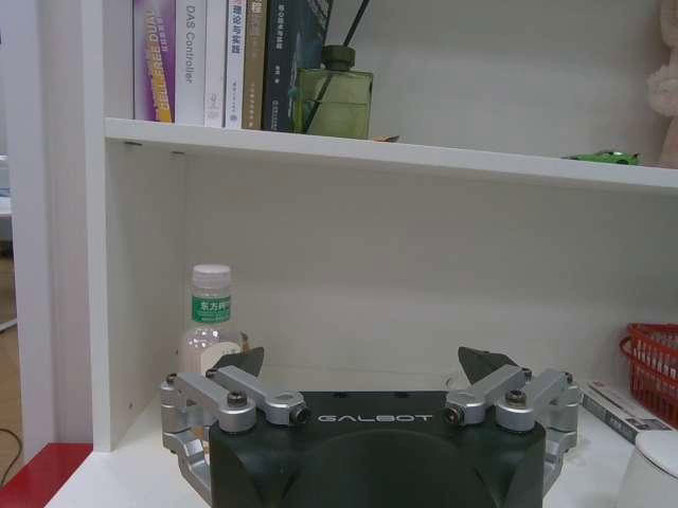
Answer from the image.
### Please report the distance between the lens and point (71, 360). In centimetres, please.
68.5 cm

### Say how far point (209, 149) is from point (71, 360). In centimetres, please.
47.5 cm

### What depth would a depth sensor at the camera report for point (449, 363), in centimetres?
70.4 cm

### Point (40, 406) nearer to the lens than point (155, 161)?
no

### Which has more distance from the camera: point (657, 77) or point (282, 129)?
point (657, 77)

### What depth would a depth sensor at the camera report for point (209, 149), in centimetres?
45.5 cm

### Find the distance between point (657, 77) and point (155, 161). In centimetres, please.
66.0 cm

